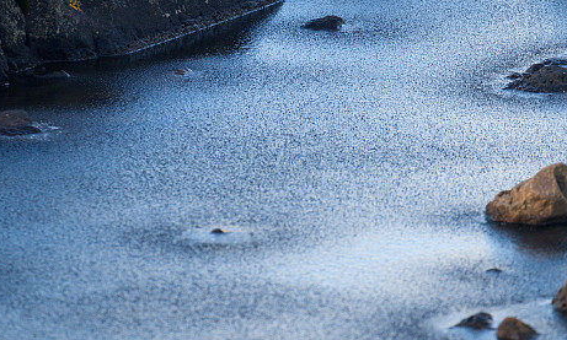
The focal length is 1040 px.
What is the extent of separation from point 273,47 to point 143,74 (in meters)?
1.36

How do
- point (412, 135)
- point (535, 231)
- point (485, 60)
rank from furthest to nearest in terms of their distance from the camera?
point (485, 60) → point (412, 135) → point (535, 231)

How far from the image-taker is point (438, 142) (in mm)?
7223

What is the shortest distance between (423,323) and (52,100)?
184 inches

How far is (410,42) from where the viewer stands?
9.83 metres

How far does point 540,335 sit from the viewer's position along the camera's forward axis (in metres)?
4.55

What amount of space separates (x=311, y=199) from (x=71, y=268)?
1.54m

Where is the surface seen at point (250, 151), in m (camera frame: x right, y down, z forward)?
(-0.23, -0.13, 7.19)

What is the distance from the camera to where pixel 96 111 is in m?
8.22

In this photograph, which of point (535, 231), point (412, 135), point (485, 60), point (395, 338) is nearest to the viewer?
point (395, 338)

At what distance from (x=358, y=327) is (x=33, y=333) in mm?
1484

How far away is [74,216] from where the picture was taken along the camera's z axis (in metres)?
6.18

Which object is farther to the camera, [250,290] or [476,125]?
[476,125]

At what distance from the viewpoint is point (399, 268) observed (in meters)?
5.36

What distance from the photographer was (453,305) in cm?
493

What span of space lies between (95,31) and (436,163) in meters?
4.20

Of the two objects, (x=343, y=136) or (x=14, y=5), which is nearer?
(x=343, y=136)

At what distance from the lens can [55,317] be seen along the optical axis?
16.4ft

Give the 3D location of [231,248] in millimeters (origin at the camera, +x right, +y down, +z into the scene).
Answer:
(-278, 426, 5681)

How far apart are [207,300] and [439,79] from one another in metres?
4.22

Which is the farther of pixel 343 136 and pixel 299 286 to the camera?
pixel 343 136

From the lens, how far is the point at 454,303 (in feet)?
16.2

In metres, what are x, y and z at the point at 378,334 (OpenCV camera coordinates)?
(0.43, 0.74, 4.69)
